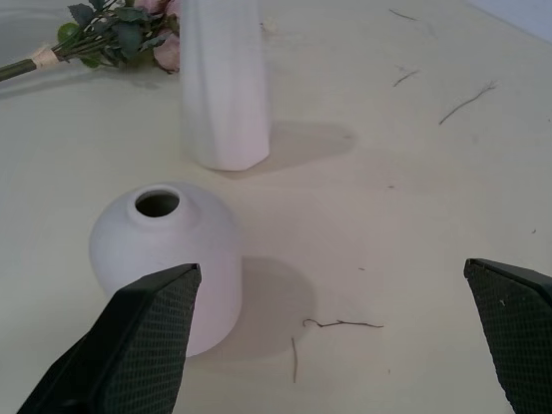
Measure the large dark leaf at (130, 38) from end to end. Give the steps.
Actual size: about 2.9 cm
Endpoints: (125, 23), (135, 54)
Size in the image = sqrt((135 - 125)^2 + (54 - 23)^2) = 33 px
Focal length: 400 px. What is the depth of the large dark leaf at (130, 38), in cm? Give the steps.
Distance = focal length * actual size / size in the image = 400 * 2.9 / 33 = 35.2 cm
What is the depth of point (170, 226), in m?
0.175
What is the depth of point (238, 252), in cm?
19.6
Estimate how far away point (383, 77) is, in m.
0.459
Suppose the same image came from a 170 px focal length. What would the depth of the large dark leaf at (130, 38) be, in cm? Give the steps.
Distance = focal length * actual size / size in the image = 170 * 2.9 / 33 = 14.9 cm
